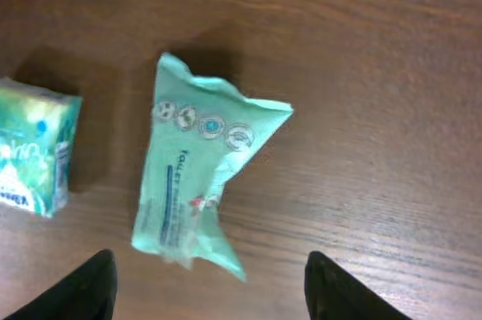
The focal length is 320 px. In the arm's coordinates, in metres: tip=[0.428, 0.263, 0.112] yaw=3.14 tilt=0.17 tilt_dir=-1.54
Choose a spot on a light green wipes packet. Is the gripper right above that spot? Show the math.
Light green wipes packet: pixel (197, 173)
Spot straight below the gripper: (210, 177)
Offset right in the image ~ -0.007 m
Offset up in the image ~ 0.002 m
Image right, in the arm's axes = (cos(yaw), sin(yaw)) = (cos(3.14), sin(3.14)) = (-1.000, 0.002)
Image up, in the arm's axes = (-sin(yaw), cos(yaw)) = (-0.002, -1.000)
Move = offset right * image right + offset up * image up = -0.007 * (-1.000, 0.002) + 0.002 * (-0.002, -1.000) = (0.007, -0.002) m
Target = tip + move = (0.428, 0.263) + (0.007, -0.002) = (0.435, 0.261) m
Distance to move = sqrt(0.007**2 + (-0.002)**2) = 0.007 m
Lined up (within 0.02 m)? 0.007 < 0.02, so yes
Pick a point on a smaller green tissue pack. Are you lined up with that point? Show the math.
Smaller green tissue pack: pixel (25, 146)
Spot straight below the gripper: (210, 177)
Offset right in the image ~ -0.106 m
Offset up in the image ~ 0.015 m
Image right, in the arm's axes = (cos(yaw), sin(yaw)) = (cos(3.14), sin(3.14)) = (-1.000, 0.002)
Image up, in the arm's axes = (-sin(yaw), cos(yaw)) = (-0.002, -1.000)
Move = offset right * image right + offset up * image up = -0.106 * (-1.000, 0.002) + 0.015 * (-0.002, -1.000) = (0.106, -0.015) m
Target = tip + move = (0.428, 0.263) + (0.106, -0.015) = (0.534, 0.248) m
Distance to move = sqrt(0.106**2 + (-0.015)**2) = 0.107 m
Lined up (within 0.02 m)? 0.107 >= 0.02, so no
